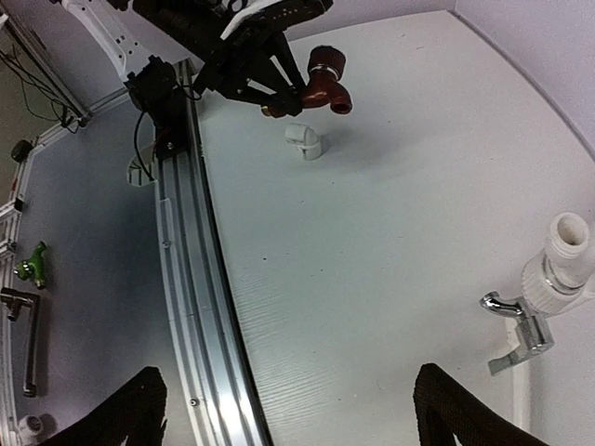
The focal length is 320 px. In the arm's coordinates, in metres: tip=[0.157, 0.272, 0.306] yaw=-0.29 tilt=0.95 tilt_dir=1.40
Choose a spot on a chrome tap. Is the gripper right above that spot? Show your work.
Chrome tap: pixel (534, 334)
Where the gripper would land: (331, 378)
Error right in the picture ~ 0.177 m
Error up in the picture ~ 0.014 m
Picture right, in the arm's axes = (cos(yaw), sin(yaw)) = (cos(-0.29), sin(-0.29)) = (0.958, -0.286)
Picture up, in the arm's axes = (-sin(yaw), cos(yaw)) = (0.286, 0.958)
Move = error right * picture right + error up * picture up = 0.177 * (0.958, -0.286) + 0.014 * (0.286, 0.958) = (0.174, -0.037) m
Goal = tip + move = (0.157, 0.272) + (0.174, -0.037) = (0.331, 0.235) m
Length of the move = sqrt(0.174**2 + (-0.037)**2) = 0.178 m
Lined up (within 0.02 m)? 0.178 >= 0.02, so no
